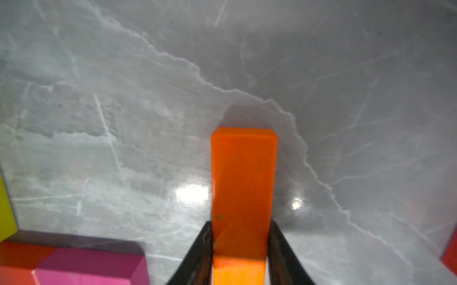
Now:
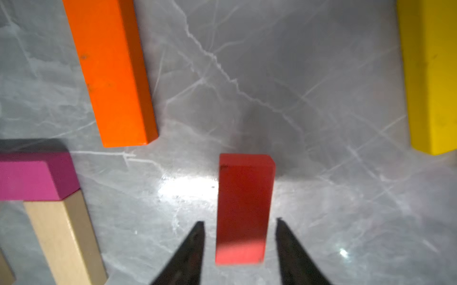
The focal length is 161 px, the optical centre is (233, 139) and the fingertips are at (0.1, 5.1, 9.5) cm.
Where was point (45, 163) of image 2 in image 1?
[129, 281]
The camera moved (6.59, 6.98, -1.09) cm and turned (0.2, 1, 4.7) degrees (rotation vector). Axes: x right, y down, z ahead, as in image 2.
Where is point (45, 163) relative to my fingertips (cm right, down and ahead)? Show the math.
Match in image 1: (129, 281)
Lens distortion: small
Corrected for the turn = (129, 281) rotated by (-0.2, -1, -4.7) degrees = (137, 292)
Parallax in y = 292 − 163 = 129 px
Pixels from centre = 292 − 139 = 153 px
Depth = (focal length × move down − pixels from centre × move ahead) ÷ parallax = (161 × 6.98 − 153 × (-1.09)) ÷ 129 = (1123.78 − (-166.77)) ÷ 129 = 1290.55 ÷ 129 = 10.0 cm
Right of the camera = (x − centre x) × depth ÷ focal length = (45 − 233) × 10.0 ÷ 161 = -11.7 cm
Down from the camera = (y − centre y) × depth ÷ focal length = (163 − 139) × 10.0 ÷ 161 = 1.5 cm
From the fingertips = (right, down, depth) − fingertips = (-11.7, 1.5, 10.0) − (0.1, 5.1, 9.5) = (-11.8, -3.6, 0.5) cm
Between the fingers? no
